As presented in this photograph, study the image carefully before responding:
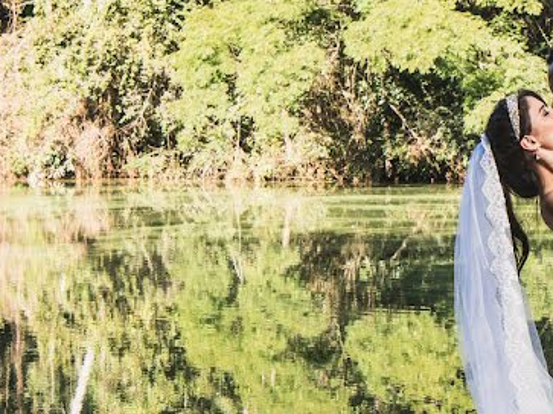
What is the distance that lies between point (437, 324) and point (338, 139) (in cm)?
1469

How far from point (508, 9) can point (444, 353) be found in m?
13.9

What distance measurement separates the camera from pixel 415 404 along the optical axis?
24.0 feet

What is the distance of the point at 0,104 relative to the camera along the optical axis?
92.3 feet

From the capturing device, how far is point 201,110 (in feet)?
83.3

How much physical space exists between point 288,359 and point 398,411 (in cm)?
161

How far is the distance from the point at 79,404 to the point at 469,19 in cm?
1504

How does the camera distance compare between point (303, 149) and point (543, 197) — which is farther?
point (303, 149)

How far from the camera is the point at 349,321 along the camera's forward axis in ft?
32.4

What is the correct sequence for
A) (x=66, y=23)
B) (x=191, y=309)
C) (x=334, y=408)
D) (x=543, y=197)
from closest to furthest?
(x=543, y=197) < (x=334, y=408) < (x=191, y=309) < (x=66, y=23)

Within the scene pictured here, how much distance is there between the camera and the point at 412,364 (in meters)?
8.45

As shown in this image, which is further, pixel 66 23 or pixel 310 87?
pixel 66 23

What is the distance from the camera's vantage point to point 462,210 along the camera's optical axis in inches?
173

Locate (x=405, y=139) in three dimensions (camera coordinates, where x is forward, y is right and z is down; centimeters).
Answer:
(2406, 220, -115)

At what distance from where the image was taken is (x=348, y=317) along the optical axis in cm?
1007

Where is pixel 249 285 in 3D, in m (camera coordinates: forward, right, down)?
(11.74, -0.22, 0.65)

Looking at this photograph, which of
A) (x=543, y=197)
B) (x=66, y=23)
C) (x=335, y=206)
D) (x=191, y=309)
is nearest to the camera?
(x=543, y=197)

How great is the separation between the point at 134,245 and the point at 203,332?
5.06 meters

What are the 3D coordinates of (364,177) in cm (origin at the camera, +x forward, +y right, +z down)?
(2438, 152, -51)

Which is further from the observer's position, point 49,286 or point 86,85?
point 86,85

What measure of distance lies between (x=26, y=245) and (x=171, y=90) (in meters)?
12.9

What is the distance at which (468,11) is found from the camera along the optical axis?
898 inches

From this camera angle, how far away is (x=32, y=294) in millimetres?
11572
